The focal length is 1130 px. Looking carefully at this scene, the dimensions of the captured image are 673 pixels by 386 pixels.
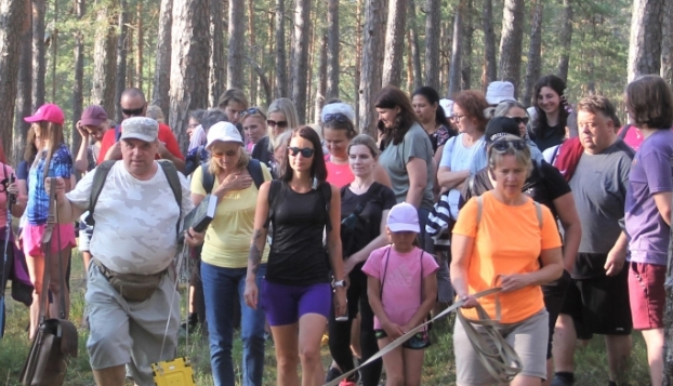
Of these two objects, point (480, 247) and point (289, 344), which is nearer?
point (480, 247)

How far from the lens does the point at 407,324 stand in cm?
733

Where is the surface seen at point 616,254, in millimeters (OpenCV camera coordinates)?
(1697, 372, 7338)

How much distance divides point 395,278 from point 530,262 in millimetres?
1256

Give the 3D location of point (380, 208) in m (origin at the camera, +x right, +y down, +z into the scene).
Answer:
(0.29, 0.10, 7.97)

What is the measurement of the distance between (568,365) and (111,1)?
966 centimetres

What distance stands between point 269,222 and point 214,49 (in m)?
26.9

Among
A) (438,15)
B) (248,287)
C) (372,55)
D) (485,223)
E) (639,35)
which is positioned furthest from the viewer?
(438,15)

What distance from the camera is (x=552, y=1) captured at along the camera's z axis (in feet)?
127

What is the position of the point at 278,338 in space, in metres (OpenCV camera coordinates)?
(-0.39, 0.96, 7.54)

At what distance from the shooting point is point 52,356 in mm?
7275

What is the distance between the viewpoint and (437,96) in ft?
34.1

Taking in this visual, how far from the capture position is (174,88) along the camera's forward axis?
39.0 feet

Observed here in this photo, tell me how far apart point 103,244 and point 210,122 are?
3.46 meters

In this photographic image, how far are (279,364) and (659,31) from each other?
21.2ft

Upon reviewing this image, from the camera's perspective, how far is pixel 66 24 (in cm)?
1645

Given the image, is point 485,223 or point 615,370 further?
point 615,370

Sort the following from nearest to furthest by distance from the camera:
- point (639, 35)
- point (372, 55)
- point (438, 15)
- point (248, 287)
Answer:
point (248, 287) → point (639, 35) → point (372, 55) → point (438, 15)

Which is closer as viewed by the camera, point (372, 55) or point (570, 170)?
point (570, 170)

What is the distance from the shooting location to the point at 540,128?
362 inches

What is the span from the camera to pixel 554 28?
5468 centimetres

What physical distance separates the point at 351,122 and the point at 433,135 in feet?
8.26

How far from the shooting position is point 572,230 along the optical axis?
6.68 meters
